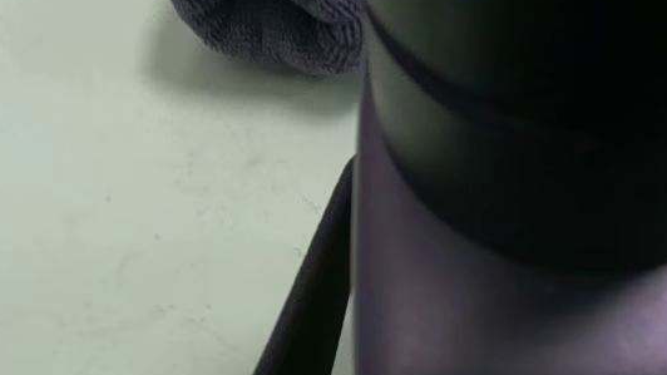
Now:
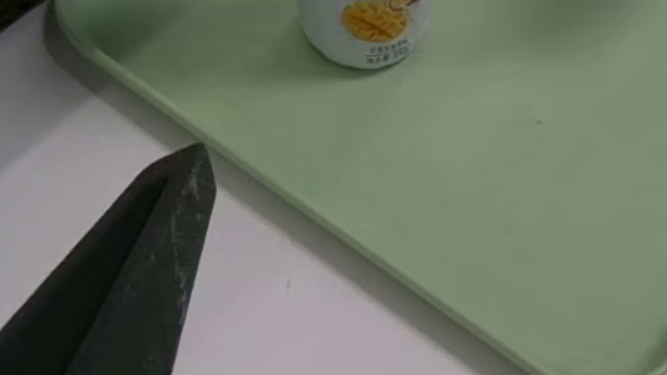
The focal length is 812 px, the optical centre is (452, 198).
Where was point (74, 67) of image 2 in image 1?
out of view
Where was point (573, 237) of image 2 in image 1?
out of view
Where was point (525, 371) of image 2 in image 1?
out of view
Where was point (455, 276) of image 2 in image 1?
out of view
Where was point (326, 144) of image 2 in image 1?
out of view
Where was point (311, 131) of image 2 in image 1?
out of view
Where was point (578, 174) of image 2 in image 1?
out of view
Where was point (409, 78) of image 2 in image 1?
out of view
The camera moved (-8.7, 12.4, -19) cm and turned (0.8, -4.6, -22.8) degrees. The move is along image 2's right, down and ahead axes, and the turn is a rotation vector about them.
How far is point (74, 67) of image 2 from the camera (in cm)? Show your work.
In image 1: out of view, so can't triangulate
Depth by eye ≈ 30.6 cm
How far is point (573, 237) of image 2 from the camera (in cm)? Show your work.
In image 1: out of view, so can't triangulate
Depth by eye ≈ 28.9 cm
